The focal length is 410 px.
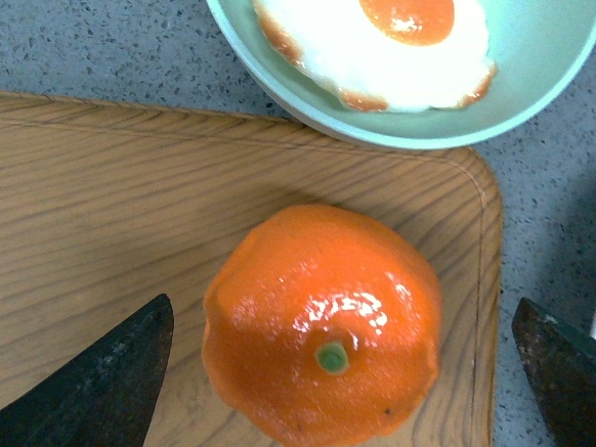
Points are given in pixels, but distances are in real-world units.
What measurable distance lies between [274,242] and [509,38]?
13.0 centimetres

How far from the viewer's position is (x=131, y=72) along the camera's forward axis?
6.62 inches

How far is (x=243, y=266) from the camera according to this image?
10.8 centimetres

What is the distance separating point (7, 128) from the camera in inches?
5.93

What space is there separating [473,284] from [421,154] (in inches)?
2.28

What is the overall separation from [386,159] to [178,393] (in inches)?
4.78

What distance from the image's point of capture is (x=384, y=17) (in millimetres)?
155

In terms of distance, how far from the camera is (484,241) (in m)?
0.169

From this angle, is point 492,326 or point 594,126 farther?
point 594,126

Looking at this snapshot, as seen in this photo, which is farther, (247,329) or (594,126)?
(594,126)

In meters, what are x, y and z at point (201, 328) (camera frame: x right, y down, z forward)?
(-0.036, 0.040, 0.152)

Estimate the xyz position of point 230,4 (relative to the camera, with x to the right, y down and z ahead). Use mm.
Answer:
(-21, -69, 130)

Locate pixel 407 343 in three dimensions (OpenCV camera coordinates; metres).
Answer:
(0.028, 0.030, 0.102)

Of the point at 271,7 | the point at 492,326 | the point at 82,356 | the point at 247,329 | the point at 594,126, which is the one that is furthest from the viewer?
the point at 594,126

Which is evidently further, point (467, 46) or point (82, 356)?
point (467, 46)

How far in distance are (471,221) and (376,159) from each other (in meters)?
0.048

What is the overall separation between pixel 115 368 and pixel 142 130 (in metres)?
0.107

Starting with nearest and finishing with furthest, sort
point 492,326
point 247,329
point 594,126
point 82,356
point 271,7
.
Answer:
point 82,356, point 247,329, point 271,7, point 492,326, point 594,126

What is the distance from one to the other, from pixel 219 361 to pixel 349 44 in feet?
0.386

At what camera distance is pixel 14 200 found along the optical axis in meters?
0.148

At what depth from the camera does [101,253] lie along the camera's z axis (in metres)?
0.150

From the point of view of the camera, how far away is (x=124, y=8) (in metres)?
0.171

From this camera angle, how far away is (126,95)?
167mm
